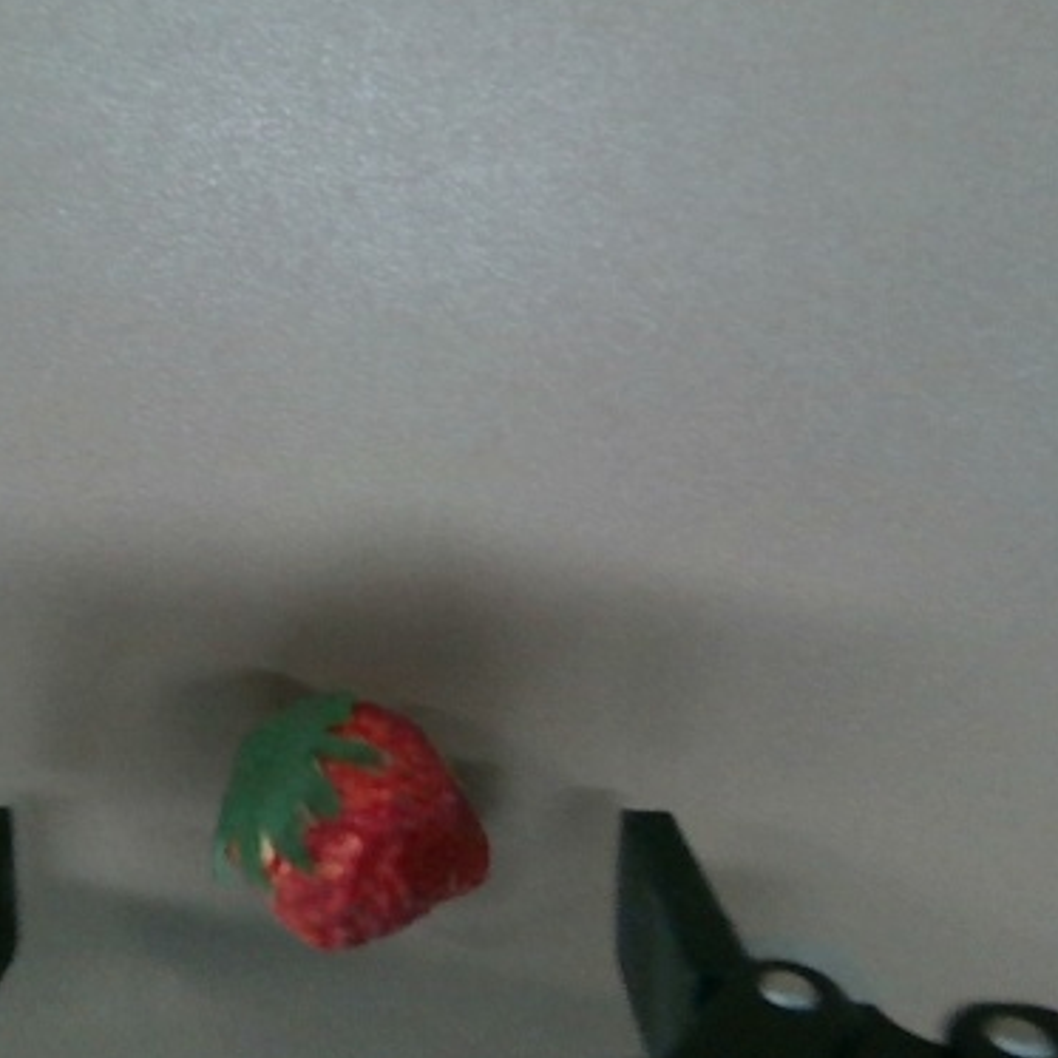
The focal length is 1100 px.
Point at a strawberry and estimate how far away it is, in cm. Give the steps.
Pixel: (350, 818)
Edge pixels: (271, 718), (398, 929)
Size in pixels = sqrt((398 - 271)^2 + (929 - 718)^2) = 246 px
True size: about 3.1 cm
Distance from the camera = focal length * true size / size in pixels = 1100 * 3.1 / 246 = 13.9 cm
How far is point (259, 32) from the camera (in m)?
0.15
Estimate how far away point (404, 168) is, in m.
0.16
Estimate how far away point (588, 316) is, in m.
0.16
